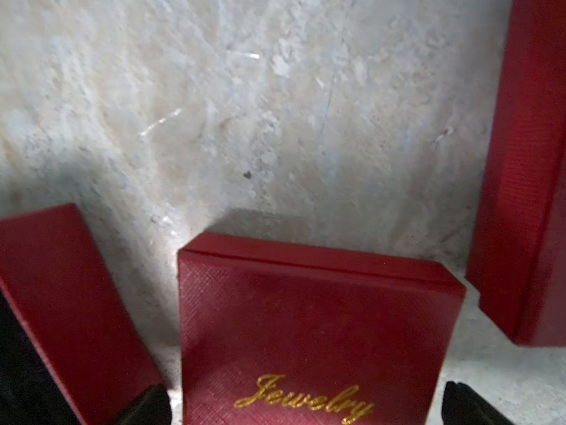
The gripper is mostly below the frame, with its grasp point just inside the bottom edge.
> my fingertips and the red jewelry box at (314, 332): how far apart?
27mm
